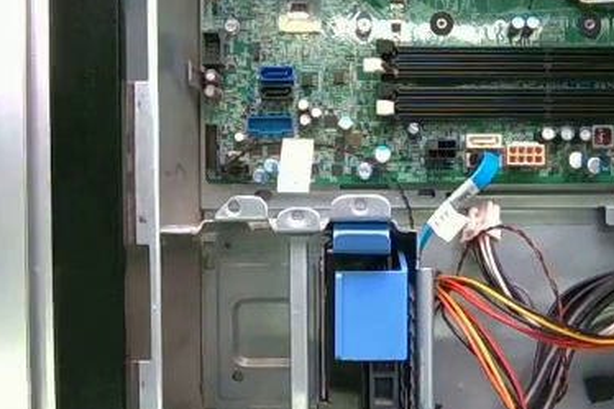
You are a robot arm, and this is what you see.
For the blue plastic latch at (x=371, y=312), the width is 21 mm.
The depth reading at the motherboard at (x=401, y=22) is 327 mm.
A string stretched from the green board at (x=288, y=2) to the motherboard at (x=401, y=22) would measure 58 mm.
